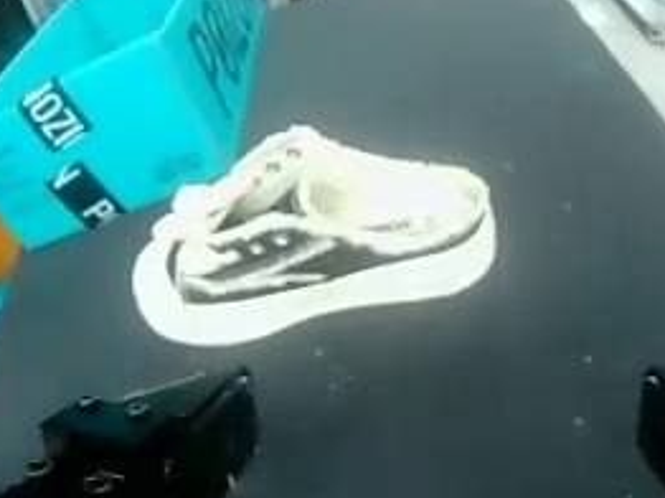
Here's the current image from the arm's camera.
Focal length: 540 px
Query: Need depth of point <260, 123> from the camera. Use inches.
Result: Approx. 21.6 in
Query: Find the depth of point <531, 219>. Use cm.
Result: Approx. 35.3 cm
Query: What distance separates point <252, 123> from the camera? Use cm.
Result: Approx. 55.4 cm
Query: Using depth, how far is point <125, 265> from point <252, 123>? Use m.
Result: Approx. 0.199 m
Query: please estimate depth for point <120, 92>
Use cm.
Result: Approx. 42.5 cm
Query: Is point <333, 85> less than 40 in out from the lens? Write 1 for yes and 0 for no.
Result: 1
